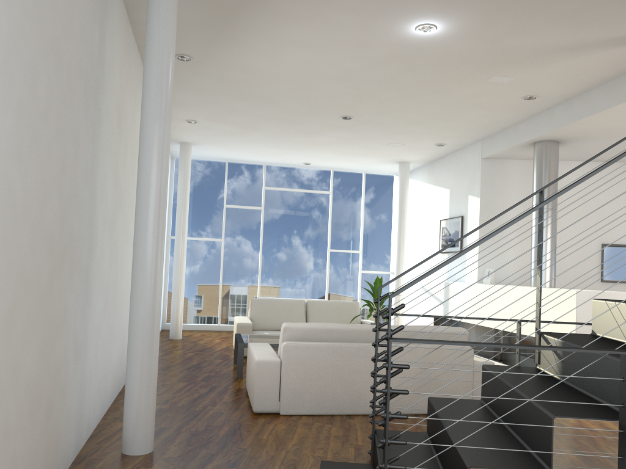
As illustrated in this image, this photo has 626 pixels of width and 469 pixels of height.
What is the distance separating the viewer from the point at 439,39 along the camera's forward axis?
344cm

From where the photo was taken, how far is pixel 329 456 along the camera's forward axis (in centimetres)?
265

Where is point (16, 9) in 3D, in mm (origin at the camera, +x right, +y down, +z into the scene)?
(-803, -649, 1469)

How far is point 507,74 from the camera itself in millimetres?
3981

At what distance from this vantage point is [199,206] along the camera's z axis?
769 cm

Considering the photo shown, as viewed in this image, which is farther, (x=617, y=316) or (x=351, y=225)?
(x=351, y=225)

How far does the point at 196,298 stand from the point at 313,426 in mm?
4801

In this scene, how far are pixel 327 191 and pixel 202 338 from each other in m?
2.86

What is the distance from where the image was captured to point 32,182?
167 cm

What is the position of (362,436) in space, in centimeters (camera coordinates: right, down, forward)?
(28, 104, 300)

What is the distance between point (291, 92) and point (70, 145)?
9.05 ft

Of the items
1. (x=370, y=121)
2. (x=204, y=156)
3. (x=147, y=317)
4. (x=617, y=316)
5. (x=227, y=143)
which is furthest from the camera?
(x=204, y=156)

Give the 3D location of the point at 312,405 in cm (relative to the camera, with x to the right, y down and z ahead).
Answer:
(-1, 98, 337)

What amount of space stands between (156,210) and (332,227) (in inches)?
219

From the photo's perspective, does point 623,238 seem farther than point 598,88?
Yes

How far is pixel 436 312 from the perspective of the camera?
606 centimetres

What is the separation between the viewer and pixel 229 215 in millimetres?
7773

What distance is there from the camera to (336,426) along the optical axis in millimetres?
3163

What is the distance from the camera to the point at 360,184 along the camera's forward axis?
8.18 m

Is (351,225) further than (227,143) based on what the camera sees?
Yes

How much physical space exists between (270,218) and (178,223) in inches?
64.9

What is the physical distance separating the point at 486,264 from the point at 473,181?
95 centimetres

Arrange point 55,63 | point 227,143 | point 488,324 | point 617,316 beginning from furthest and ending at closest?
point 227,143 → point 488,324 → point 617,316 → point 55,63
